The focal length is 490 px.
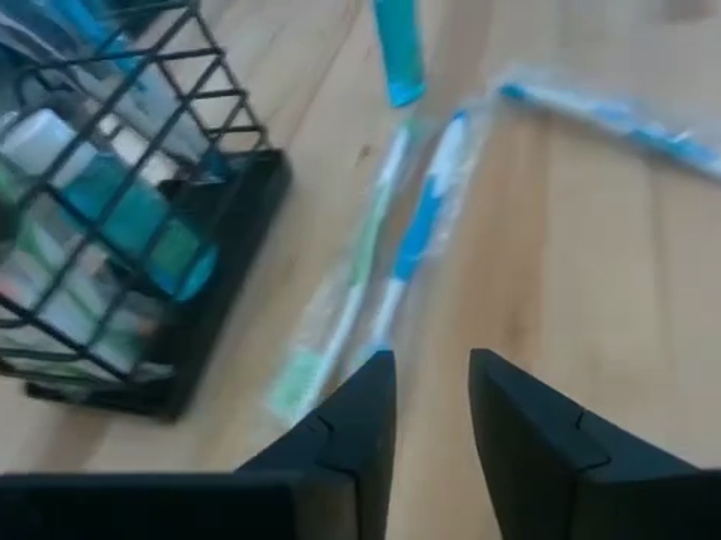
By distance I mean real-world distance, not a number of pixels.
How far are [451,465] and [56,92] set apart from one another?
222mm

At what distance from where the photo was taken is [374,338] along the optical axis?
20.1 centimetres

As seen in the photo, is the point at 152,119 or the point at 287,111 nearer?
the point at 152,119

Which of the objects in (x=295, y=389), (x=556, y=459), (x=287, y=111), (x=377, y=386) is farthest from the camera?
(x=287, y=111)

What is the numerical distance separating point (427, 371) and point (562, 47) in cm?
22.8

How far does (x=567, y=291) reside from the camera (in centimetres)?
19.0

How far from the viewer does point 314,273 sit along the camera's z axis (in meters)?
0.24

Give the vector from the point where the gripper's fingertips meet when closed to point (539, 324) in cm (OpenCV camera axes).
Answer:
(5.3, 0.1, 7.6)

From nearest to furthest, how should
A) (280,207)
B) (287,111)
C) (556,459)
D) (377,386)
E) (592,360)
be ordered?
(556,459) → (377,386) → (592,360) → (280,207) → (287,111)

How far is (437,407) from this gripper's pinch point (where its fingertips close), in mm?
76

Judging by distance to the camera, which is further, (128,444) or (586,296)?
(128,444)

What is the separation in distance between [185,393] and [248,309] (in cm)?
4.7

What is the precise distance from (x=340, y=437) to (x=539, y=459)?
0.03 metres

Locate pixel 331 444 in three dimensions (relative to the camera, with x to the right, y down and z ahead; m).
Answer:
(-0.004, 0.023, 0.063)

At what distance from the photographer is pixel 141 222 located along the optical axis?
19.9 cm

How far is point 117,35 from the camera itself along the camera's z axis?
220 mm

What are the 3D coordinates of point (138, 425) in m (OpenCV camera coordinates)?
(-0.094, 0.066, 0.211)

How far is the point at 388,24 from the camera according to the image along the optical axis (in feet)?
0.86

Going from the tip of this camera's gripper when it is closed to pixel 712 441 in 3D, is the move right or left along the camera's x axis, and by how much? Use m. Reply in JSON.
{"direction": "right", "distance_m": 0.092}

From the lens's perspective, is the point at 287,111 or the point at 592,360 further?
the point at 287,111

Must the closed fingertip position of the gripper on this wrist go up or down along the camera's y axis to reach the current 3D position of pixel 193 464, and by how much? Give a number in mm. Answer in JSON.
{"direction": "down", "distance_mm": 56}

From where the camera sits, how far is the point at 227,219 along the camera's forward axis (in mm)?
256

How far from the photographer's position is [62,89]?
217 millimetres

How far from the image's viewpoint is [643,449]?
0.06 m

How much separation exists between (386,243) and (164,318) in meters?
0.10

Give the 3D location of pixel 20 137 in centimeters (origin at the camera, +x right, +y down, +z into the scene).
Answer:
(-11.5, -4.5, 17.2)

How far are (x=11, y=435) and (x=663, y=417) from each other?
10.61 inches
